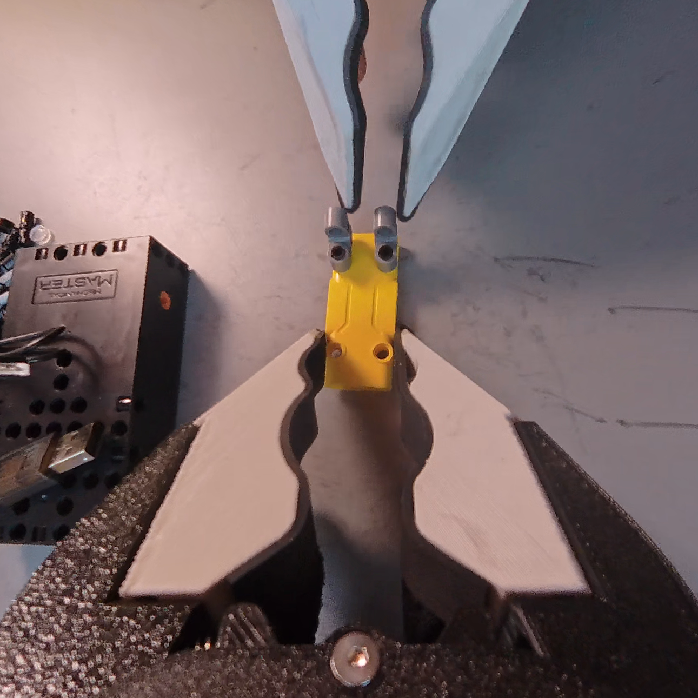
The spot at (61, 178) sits 213 millimeters from the camera.
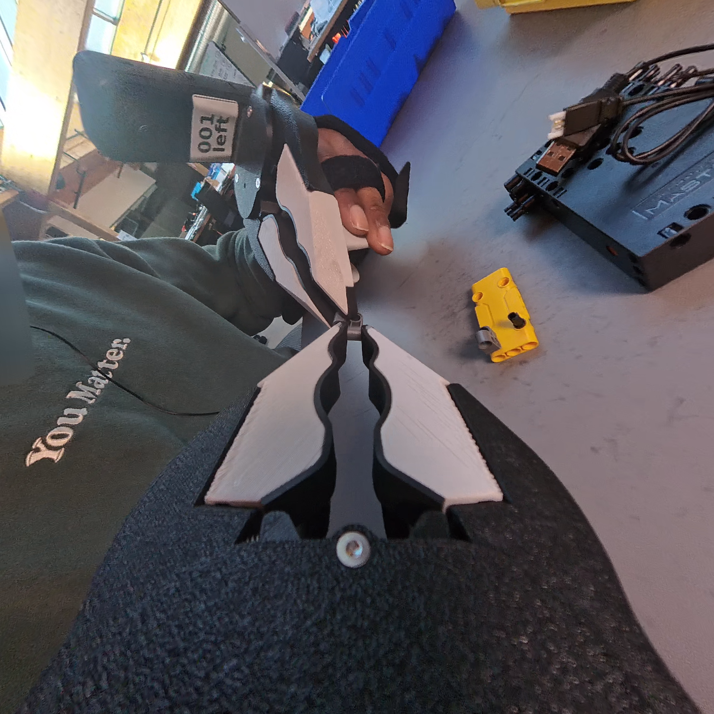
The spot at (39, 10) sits 3134 millimeters from the camera.
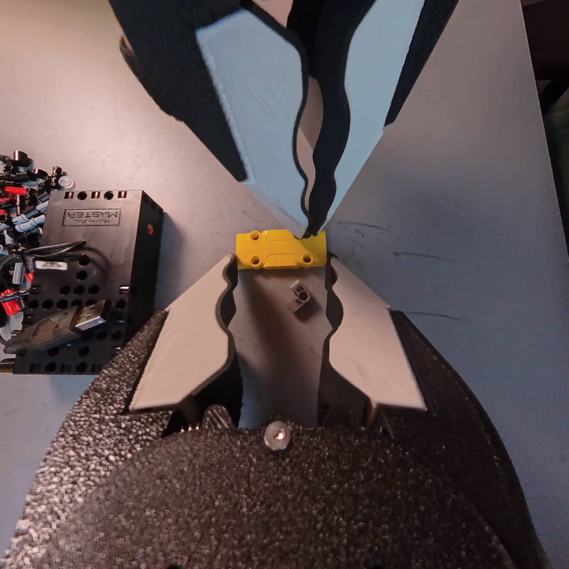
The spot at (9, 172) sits 171 millimeters from the camera.
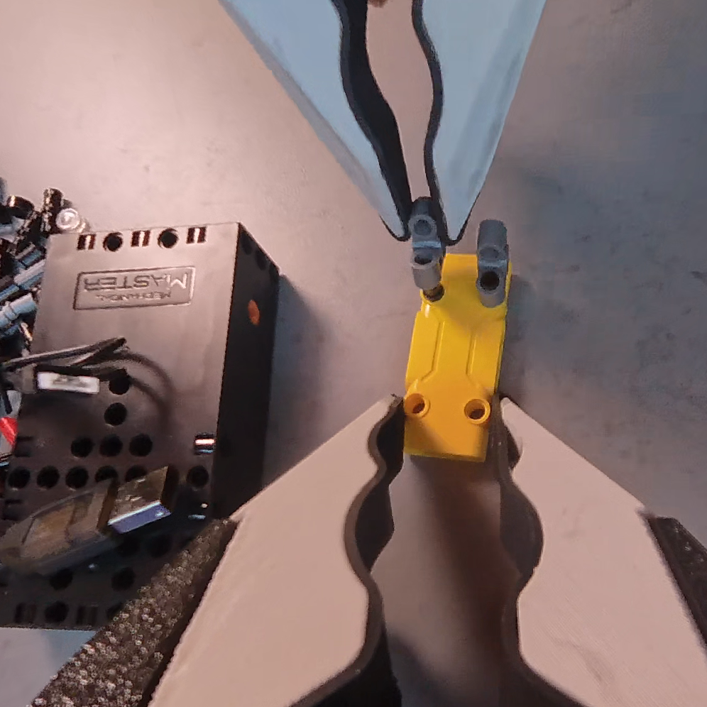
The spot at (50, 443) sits 160 millimeters from the camera.
